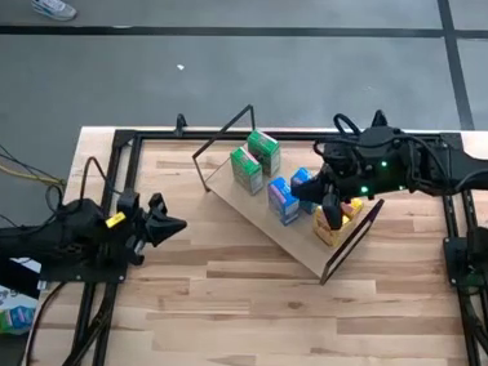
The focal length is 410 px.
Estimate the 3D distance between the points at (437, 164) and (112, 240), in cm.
64.1
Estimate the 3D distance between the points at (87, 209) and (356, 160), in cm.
51.0
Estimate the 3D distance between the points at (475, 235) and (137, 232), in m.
0.72
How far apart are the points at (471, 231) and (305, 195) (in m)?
0.44
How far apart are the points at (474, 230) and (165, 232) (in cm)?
66.9
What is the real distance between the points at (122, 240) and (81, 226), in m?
0.09
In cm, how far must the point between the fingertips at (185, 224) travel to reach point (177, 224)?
1.6
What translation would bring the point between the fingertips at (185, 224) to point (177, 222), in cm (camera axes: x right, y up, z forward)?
-1.6, 0.5, -0.2
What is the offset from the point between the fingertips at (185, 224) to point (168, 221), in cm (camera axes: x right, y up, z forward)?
-3.5, 0.8, 0.2
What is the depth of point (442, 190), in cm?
63.4
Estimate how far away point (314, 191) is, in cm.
72.3
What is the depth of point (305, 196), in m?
0.74
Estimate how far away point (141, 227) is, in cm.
82.6
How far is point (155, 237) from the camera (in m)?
0.85
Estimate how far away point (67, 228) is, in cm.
85.7
